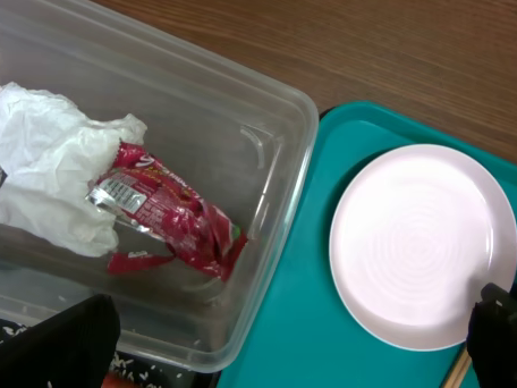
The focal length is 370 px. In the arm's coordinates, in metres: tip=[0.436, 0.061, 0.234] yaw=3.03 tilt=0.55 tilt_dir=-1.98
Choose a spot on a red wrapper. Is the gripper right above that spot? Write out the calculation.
Red wrapper: at (146, 194)
Where the gripper would land: (245, 240)
Offset right in the image ≈ -0.071 m
Offset up in the image ≈ 0.035 m
Image right, in the arm's axes = (cos(yaw), sin(yaw)) = (cos(3.03), sin(3.03)) = (-0.994, 0.111)
Image up, in the arm's axes = (-sin(yaw), cos(yaw)) = (-0.111, -0.994)
Move = offset right * image right + offset up * image up = -0.071 * (-0.994, 0.111) + 0.035 * (-0.111, -0.994) = (0.067, -0.043) m
New position = tip + move = (0.436, 0.061) + (0.067, -0.043) = (0.503, 0.018) m
Length of the move = sqrt(0.067^2 + (-0.043)^2) = 0.080 m
Lined up (within 0.02 m)? 0.080 >= 0.02, so no
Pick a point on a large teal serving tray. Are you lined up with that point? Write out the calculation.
Large teal serving tray: at (310, 349)
Where the gripper would land: (245, 240)
Offset right in the image ≈ 0.060 m
Offset up in the image ≈ -0.100 m
Image right, in the arm's axes = (cos(yaw), sin(yaw)) = (cos(3.03), sin(3.03)) = (-0.994, 0.111)
Image up, in the arm's axes = (-sin(yaw), cos(yaw)) = (-0.111, -0.994)
Move = offset right * image right + offset up * image up = 0.060 * (-0.994, 0.111) + (-0.100) * (-0.111, -0.994) = (-0.049, 0.106) m
New position = tip + move = (0.436, 0.061) + (-0.049, 0.106) = (0.387, 0.167) m
Length of the move = sqrt((-0.049)^2 + 0.106^2) = 0.117 m
Lined up (within 0.02 m)? 0.117 >= 0.02, so no
